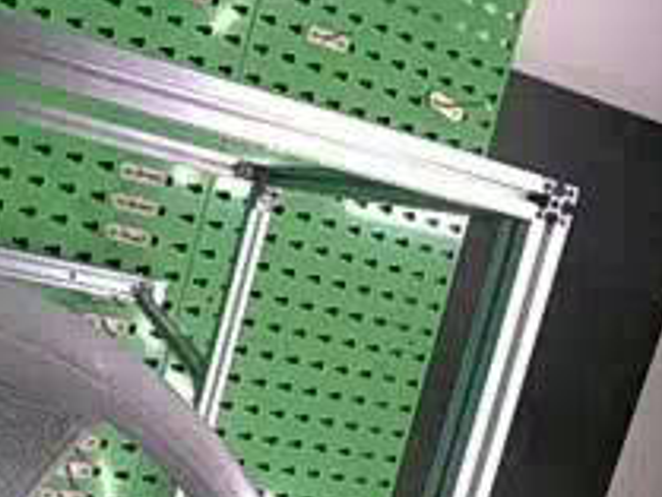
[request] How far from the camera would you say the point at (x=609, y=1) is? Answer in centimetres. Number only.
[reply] 158.5
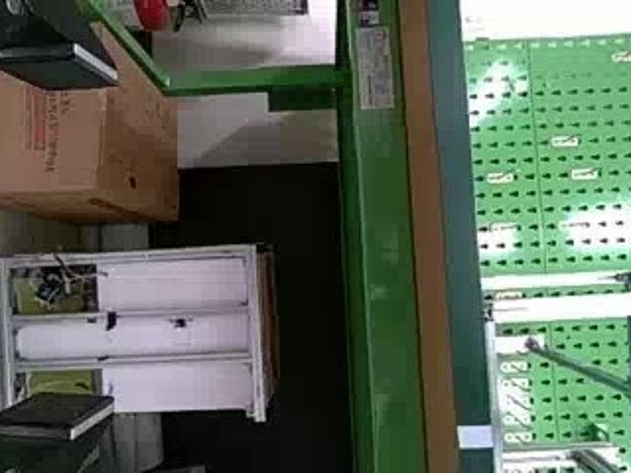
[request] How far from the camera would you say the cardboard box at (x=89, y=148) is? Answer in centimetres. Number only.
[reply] 75.2
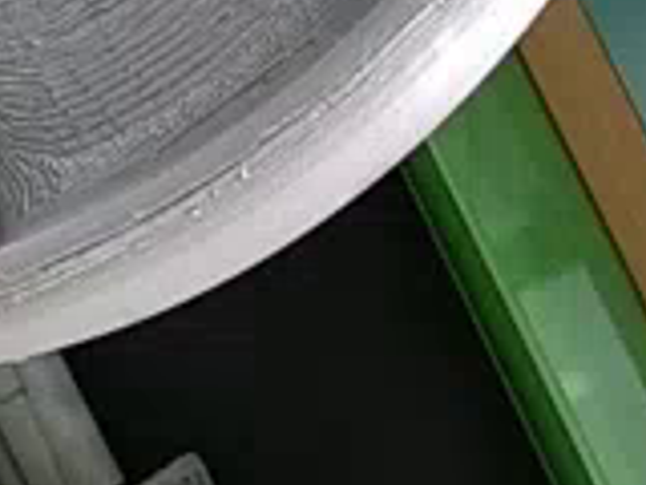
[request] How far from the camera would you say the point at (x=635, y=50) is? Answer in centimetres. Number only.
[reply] 32.0
